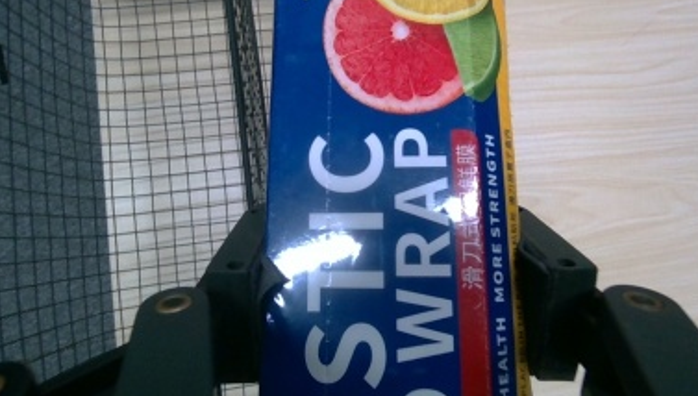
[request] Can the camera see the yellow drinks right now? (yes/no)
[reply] no
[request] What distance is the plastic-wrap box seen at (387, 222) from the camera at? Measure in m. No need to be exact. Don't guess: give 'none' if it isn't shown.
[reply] Close to 0.08 m.
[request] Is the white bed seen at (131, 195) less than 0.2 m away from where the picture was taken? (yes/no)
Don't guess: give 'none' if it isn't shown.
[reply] none
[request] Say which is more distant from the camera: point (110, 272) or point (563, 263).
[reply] It's point (110, 272).
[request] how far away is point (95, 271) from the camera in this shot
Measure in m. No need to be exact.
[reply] About 0.30 m from the camera.
